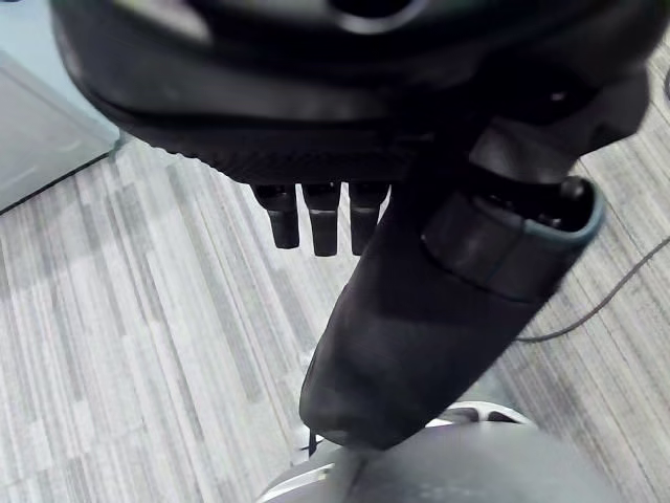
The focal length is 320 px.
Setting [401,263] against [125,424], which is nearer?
[401,263]

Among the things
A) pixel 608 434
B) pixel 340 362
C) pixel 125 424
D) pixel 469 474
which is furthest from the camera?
pixel 125 424

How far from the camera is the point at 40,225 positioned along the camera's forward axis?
838 millimetres

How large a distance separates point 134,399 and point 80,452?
0.179 meters

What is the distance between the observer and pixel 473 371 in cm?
7.9

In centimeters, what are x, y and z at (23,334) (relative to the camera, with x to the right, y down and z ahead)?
(-82.8, 18.0, 79.2)

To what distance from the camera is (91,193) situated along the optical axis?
2.727 feet

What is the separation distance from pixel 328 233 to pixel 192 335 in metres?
0.659

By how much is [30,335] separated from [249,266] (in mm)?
606

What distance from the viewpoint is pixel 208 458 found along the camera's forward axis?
628mm

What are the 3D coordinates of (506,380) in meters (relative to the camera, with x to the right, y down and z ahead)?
(0.279, 0.210, 0.572)

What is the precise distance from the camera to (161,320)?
731mm

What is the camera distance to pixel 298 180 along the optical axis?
79 millimetres

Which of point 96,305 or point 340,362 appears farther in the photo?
point 96,305

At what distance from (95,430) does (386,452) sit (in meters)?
0.851

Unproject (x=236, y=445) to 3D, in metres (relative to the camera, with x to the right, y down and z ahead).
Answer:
(-0.224, 0.355, 0.621)

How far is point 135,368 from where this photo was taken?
716mm

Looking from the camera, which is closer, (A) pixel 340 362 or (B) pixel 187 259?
(A) pixel 340 362

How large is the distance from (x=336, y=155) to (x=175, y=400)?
778 millimetres

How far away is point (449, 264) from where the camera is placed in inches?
2.53

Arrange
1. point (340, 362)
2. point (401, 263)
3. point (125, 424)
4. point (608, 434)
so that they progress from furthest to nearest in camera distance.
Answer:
1. point (125, 424)
2. point (608, 434)
3. point (340, 362)
4. point (401, 263)

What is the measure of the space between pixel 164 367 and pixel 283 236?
700mm

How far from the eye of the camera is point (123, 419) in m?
0.694
